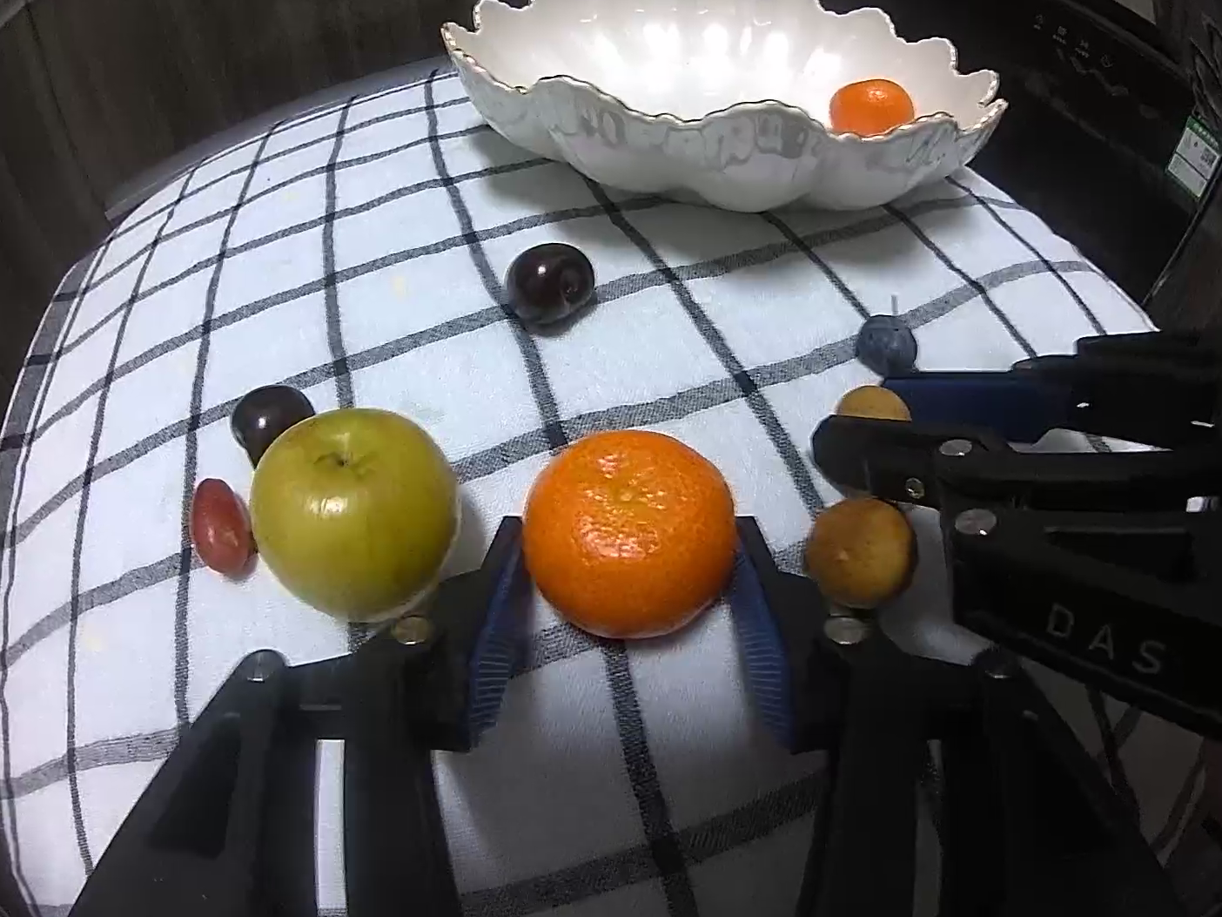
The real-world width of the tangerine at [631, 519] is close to 4.2cm.
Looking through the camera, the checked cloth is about 19.8cm away.
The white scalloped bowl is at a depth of 29.9cm.
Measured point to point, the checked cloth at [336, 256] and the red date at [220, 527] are 12.9cm apart.
